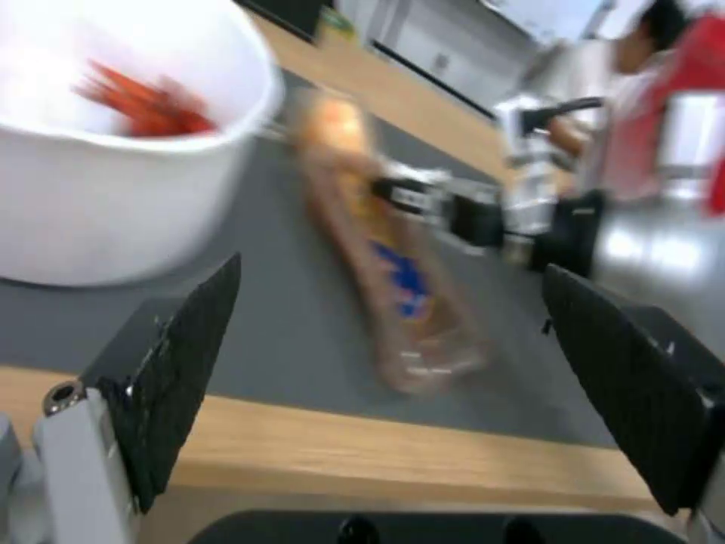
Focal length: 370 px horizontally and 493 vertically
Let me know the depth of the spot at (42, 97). Approximately 0.274 metres.
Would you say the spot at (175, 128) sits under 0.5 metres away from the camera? Yes.
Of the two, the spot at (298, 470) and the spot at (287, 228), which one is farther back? The spot at (287, 228).
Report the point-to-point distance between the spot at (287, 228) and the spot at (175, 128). Approximately 0.103 metres.
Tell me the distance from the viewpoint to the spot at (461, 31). Approximately 2.885 metres.
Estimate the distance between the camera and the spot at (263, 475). Approximately 0.202 metres.
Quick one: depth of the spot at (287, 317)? Approximately 0.264 metres.
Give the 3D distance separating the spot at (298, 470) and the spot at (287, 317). Approximately 0.084 metres.
